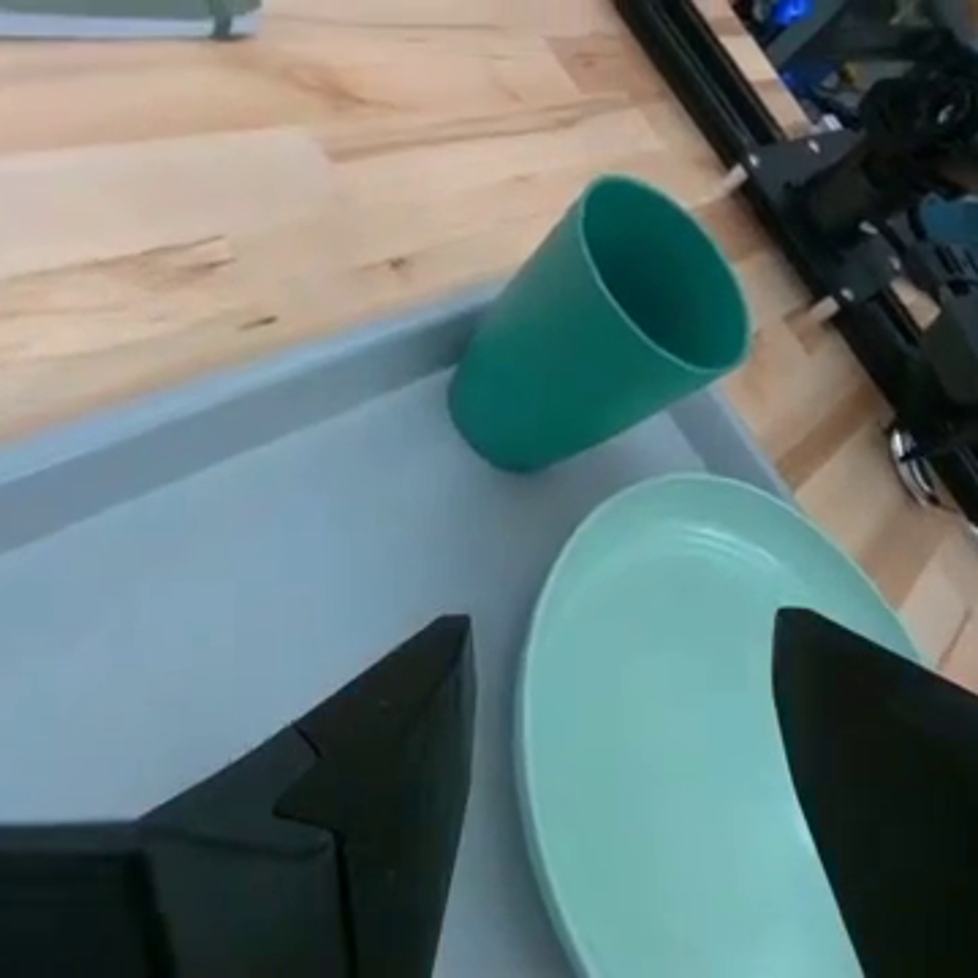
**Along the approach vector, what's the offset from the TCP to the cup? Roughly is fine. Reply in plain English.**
The remaining forward travel before the fingers are even with the cup is 20 centimetres.

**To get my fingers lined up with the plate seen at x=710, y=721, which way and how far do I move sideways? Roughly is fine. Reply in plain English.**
For the fingers to line up with the plate, the hand should shift 6 centimetres right.

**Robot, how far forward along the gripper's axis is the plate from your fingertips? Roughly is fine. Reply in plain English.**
The along-axis distance from the fingertips to the plate works out to 21 centimetres.

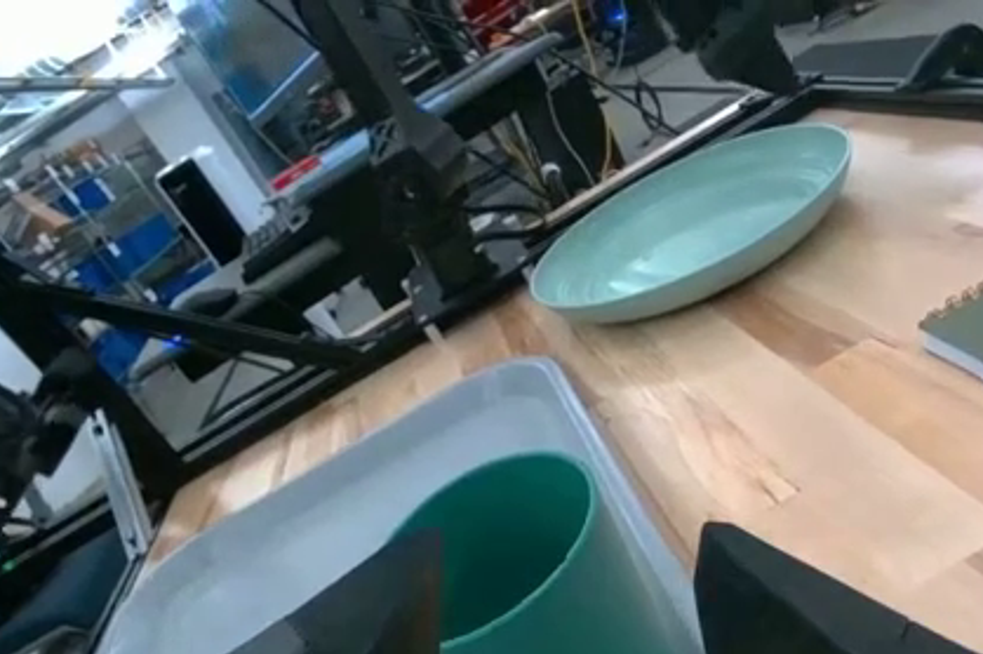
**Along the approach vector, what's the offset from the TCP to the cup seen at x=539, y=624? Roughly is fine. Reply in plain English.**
The remaining forward travel before the fingers are even with the cup seen at x=539, y=624 is 8 centimetres.

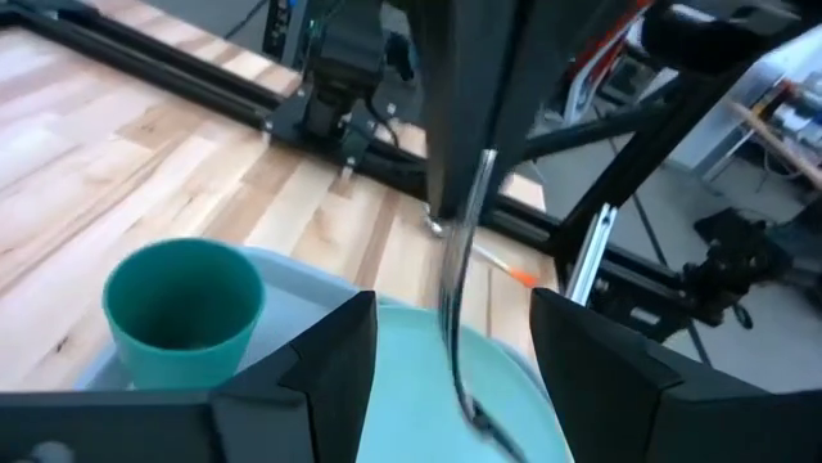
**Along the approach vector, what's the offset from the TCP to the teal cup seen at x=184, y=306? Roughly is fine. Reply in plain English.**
The remaining forward travel before the fingers are even with the teal cup seen at x=184, y=306 is 15 centimetres.

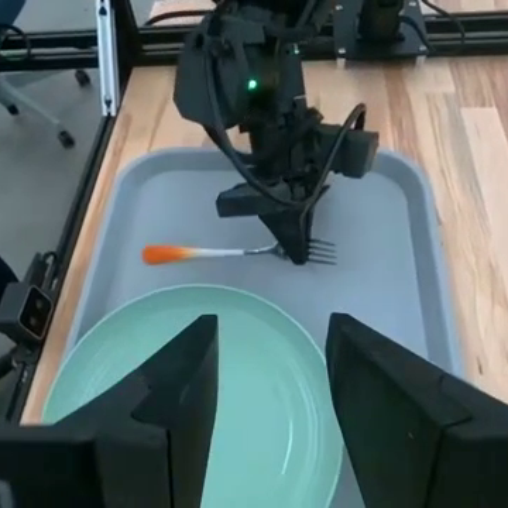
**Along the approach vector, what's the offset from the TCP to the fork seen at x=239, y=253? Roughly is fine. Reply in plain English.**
The remaining forward travel before the fingers are even with the fork seen at x=239, y=253 is 38 centimetres.

